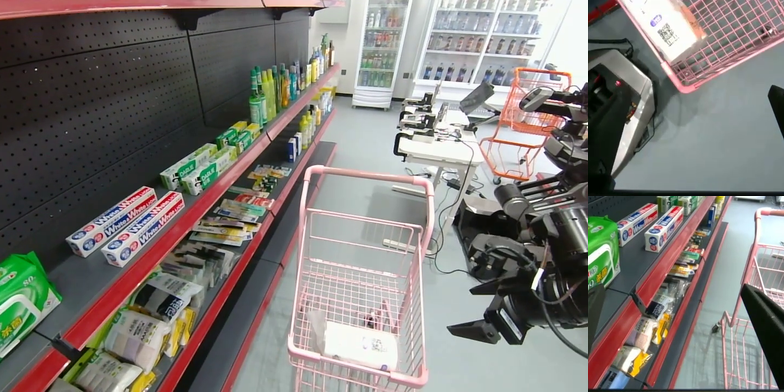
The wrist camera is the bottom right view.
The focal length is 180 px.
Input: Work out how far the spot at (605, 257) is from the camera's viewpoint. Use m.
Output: Roughly 0.272 m.
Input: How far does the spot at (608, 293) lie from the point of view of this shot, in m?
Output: Looks like 0.307 m.
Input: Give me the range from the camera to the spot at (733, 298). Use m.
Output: Depth: 1.672 m.
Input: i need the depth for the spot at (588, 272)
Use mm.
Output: Roughly 246 mm.
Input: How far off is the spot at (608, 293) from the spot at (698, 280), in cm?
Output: I'd say 128.8 cm.
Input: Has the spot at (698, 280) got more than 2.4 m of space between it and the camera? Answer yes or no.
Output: No
